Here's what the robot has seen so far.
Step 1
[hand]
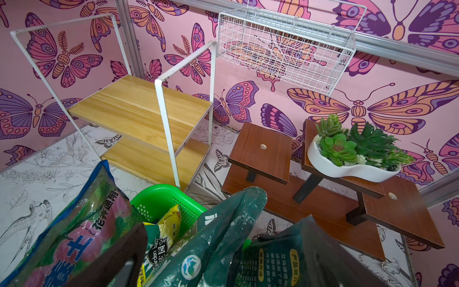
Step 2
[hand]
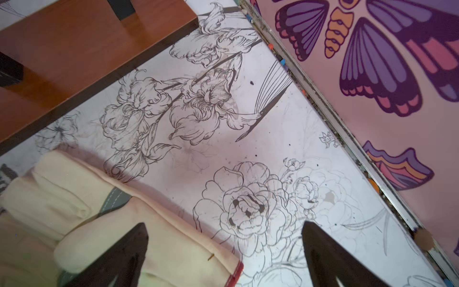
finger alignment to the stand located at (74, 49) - 20.5 cm to the left, 9.3 cm up
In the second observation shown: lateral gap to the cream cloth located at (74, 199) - 15.6 cm to the left
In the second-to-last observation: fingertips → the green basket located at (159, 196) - 35.6 cm
